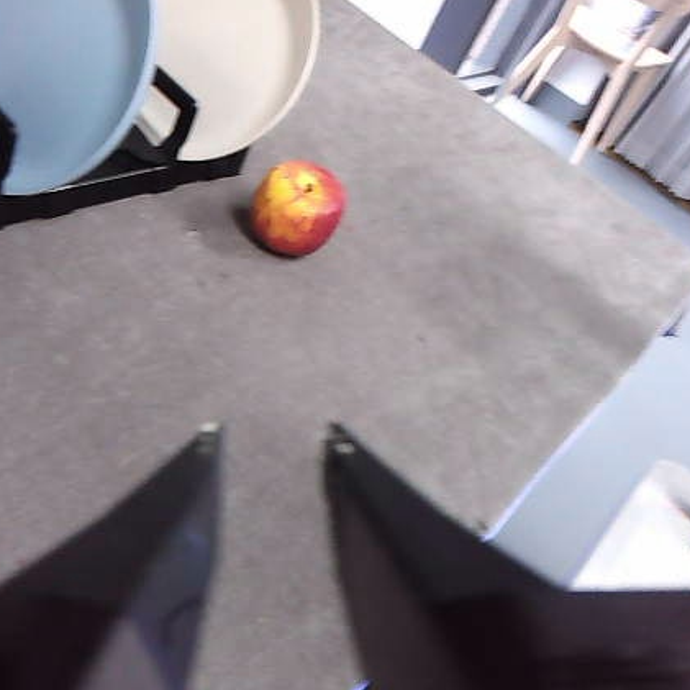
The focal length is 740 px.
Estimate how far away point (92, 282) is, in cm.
49.9
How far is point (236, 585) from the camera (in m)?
0.39
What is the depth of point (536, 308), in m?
0.69
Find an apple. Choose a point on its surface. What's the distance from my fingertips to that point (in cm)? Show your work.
Where the fingertips would meet: pixel (273, 449), depth ≈ 13.3 cm
Apple: pixel (300, 200), depth ≈ 56.3 cm
Forward = object depth - fingertip depth = 56.3 - 13.3 = 43.0 cm
Right of the fingertips ≈ 2.0 cm
Down from the fingertips ≈ -10.2 cm
Total distance = √(forward² + right² + down²) = √(43.0² + 2.0² + (-10.2)²) = 44.2 cm
